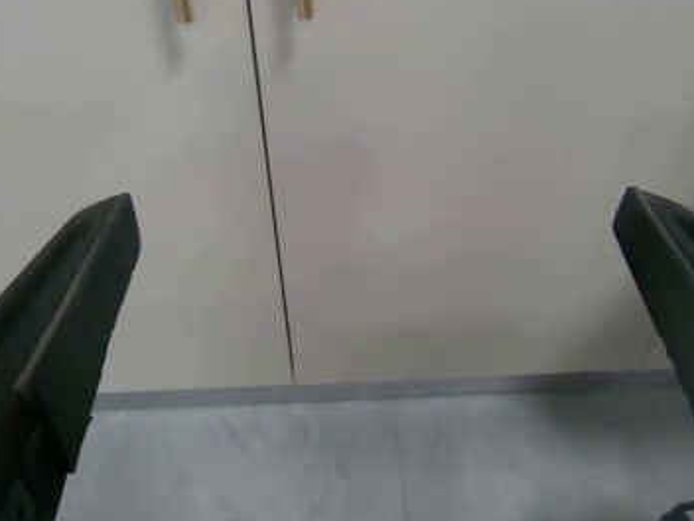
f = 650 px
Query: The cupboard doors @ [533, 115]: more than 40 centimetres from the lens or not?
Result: Yes.
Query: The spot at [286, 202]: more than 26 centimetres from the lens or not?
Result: Yes.
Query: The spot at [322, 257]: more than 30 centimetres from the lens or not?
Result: Yes.
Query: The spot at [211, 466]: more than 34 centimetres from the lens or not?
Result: Yes.
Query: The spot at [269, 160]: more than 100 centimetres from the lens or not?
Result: No.
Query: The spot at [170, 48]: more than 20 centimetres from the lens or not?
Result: Yes.
